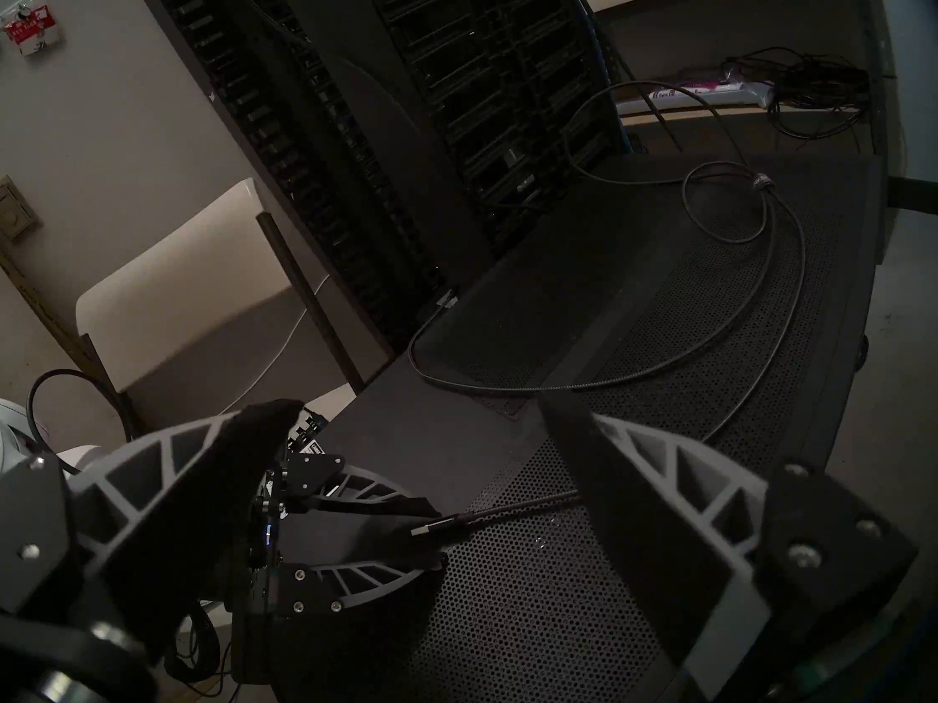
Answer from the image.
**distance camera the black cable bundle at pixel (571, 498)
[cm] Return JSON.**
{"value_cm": 22.0}

